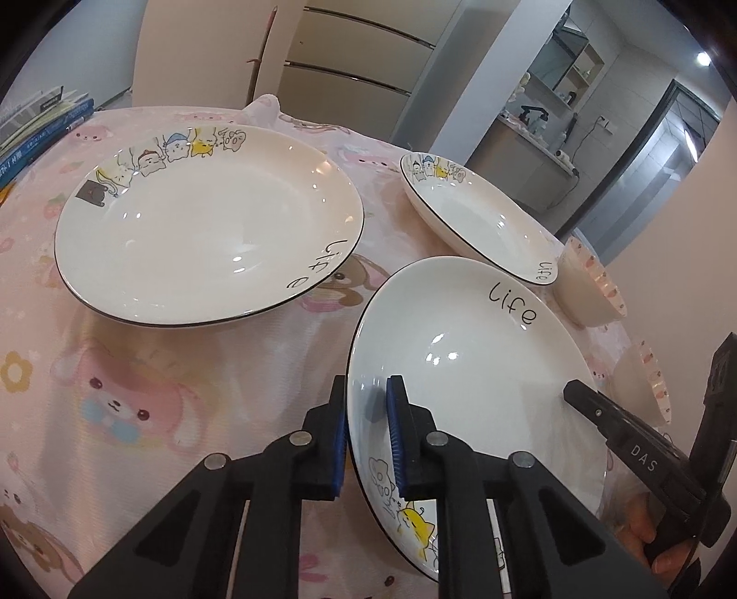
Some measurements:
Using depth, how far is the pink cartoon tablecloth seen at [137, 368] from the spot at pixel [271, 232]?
That's roughly 0.113m.
